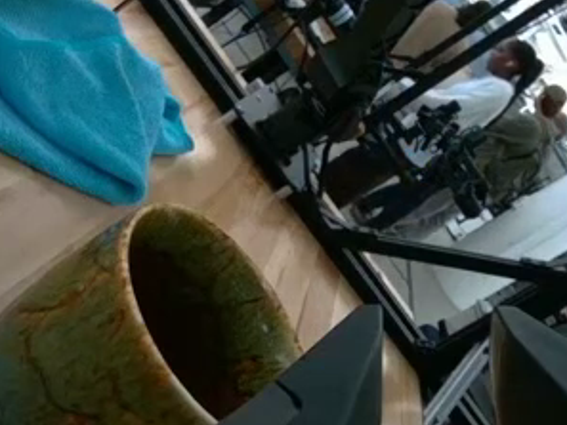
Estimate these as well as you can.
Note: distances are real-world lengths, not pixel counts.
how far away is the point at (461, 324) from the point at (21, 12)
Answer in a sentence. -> From the point at (21, 12) to the point at (461, 324) it is 26.6in.
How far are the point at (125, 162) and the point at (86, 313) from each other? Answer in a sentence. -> Measured point to point, the point at (125, 162) and the point at (86, 313) are 10.3in apart.
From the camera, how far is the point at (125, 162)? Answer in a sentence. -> Measured from the camera, the point at (125, 162) is 17.3in away.
